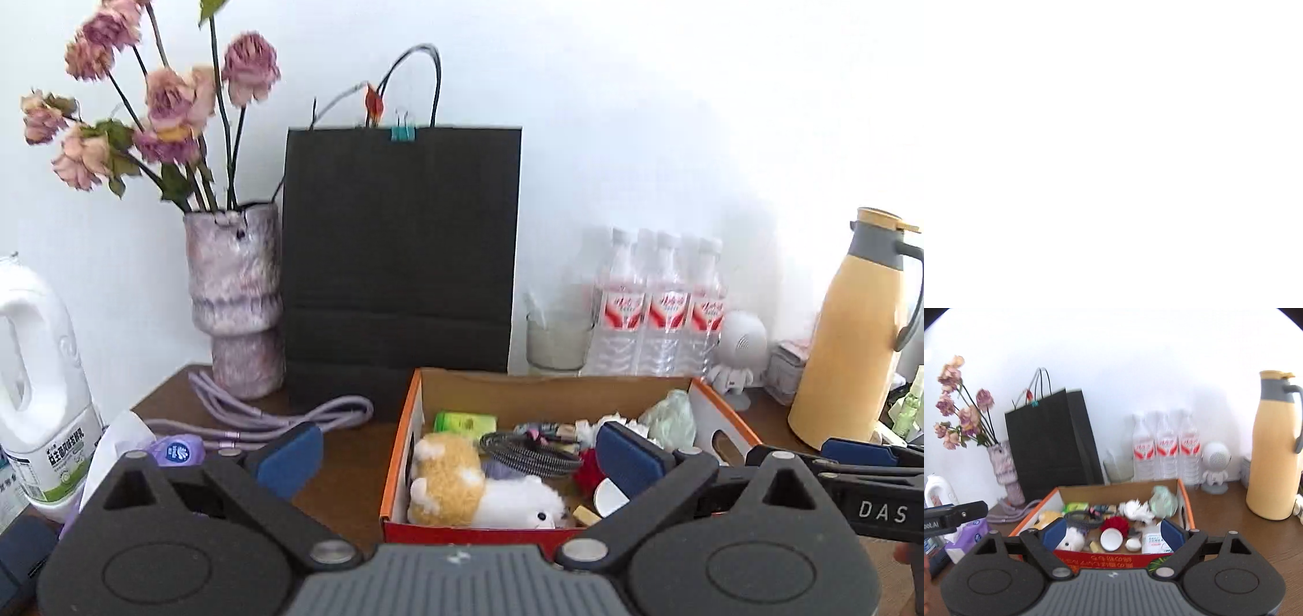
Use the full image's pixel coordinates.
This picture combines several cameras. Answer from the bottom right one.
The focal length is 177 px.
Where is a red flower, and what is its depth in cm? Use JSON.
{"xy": [1115, 523], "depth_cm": 34.9}
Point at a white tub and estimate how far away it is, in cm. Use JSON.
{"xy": [1152, 542], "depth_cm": 26.4}
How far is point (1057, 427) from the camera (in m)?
0.42
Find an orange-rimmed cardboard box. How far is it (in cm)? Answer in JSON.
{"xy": [1114, 560], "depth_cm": 23.0}
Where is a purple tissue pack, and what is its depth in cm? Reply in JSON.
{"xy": [969, 535], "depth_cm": 30.8}
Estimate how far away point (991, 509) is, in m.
0.59
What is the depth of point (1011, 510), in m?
0.53
